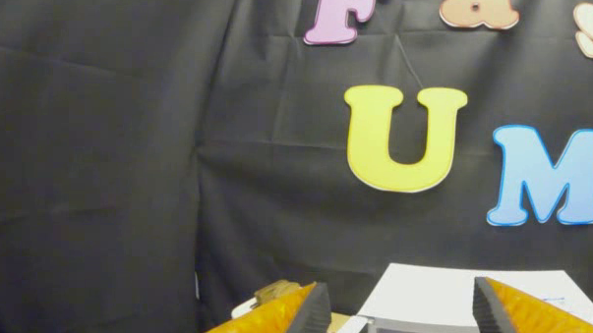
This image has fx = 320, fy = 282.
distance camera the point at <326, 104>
The point at <326, 104> sits 91.8 centimeters from the camera.
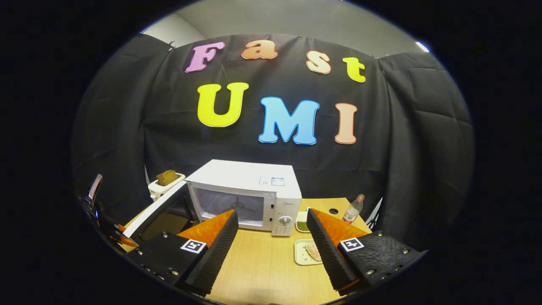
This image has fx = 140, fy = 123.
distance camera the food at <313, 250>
The food at <313, 250> sits 34.4 centimeters from the camera.
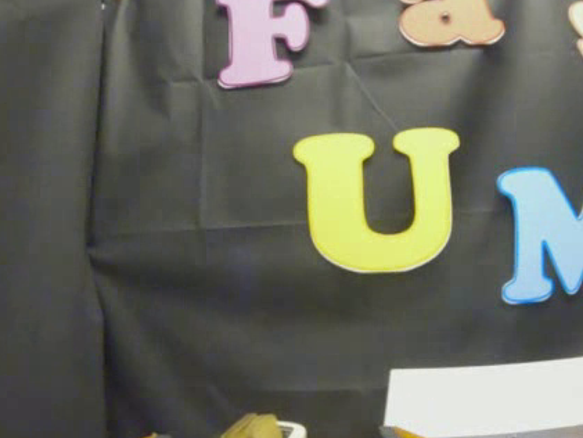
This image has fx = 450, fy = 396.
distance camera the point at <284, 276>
The point at <284, 276> sits 91.7 centimeters from the camera.
